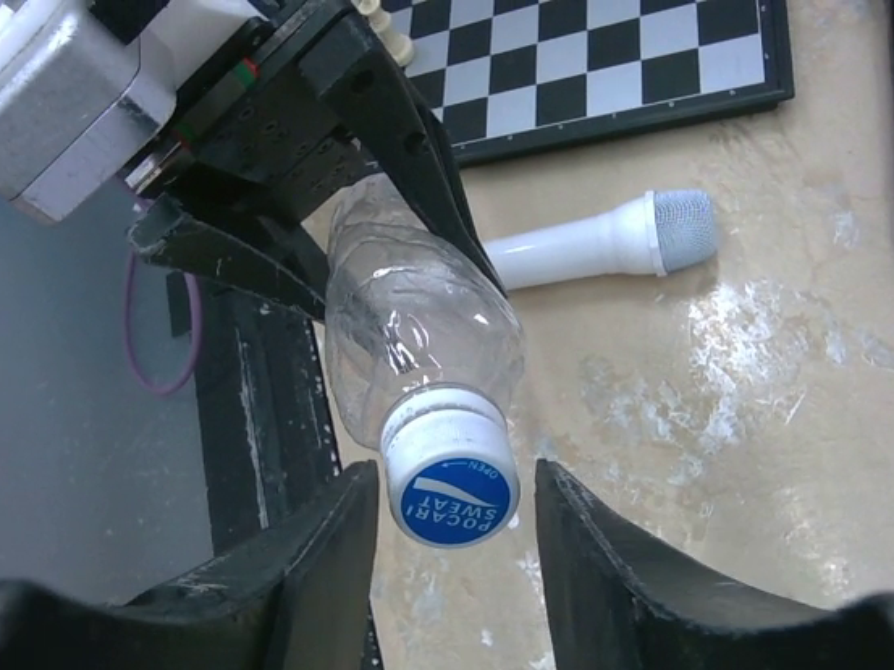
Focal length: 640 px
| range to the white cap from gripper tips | 1.4 centimeters. |
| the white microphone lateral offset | 11.2 centimeters to the right. |
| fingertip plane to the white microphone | 21.2 centimeters. |
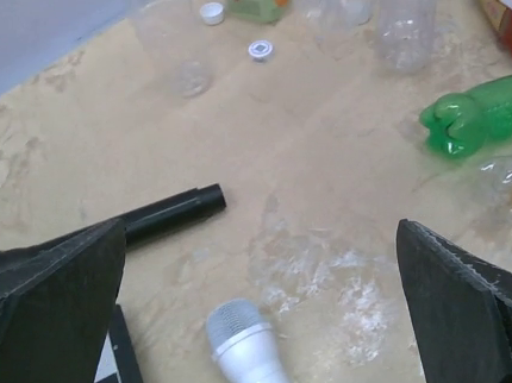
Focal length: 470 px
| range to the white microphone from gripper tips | 21.3 centimeters. |
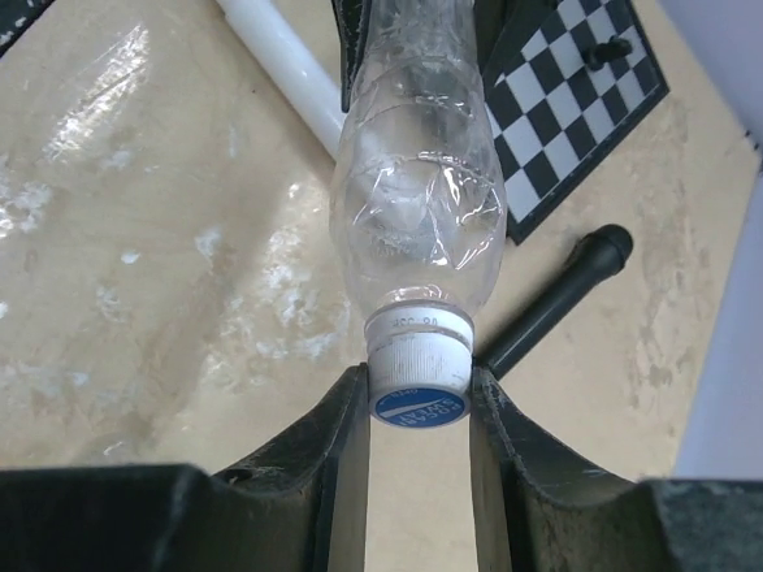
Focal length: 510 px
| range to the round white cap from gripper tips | 2.0 centimeters. |
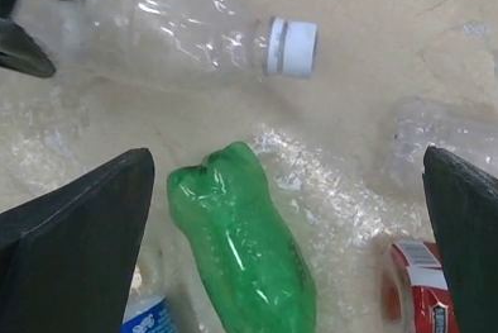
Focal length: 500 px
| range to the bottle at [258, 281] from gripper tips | 15.4 centimeters. |
